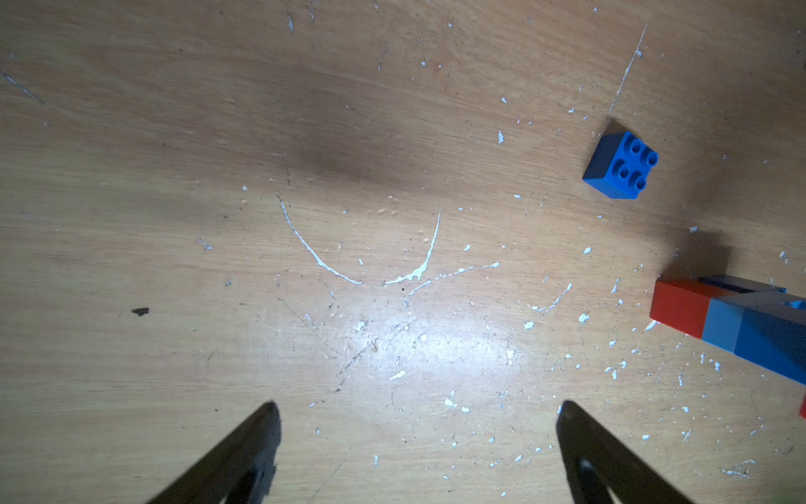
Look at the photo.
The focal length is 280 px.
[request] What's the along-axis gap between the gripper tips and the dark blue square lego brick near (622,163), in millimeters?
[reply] Something like 130 mm.
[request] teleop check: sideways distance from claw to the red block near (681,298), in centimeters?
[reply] Approximately 22.2 cm right.
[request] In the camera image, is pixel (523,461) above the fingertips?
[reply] No.
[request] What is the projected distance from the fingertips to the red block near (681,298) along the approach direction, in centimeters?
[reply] 12.6 cm.
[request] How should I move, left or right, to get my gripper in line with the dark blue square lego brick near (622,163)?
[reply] The dark blue square lego brick near (622,163)? right.
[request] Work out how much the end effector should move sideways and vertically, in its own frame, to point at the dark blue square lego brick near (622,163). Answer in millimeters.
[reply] It's 142 mm right and 53 mm up in the gripper's frame.
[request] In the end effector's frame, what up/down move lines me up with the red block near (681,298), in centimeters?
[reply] For the arm to point straight at the red block near (681,298), its up/down shift in gripper coordinates is 4.6 cm down.
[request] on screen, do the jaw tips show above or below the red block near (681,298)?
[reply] In the frame, the jaw tips are below the red block near (681,298).
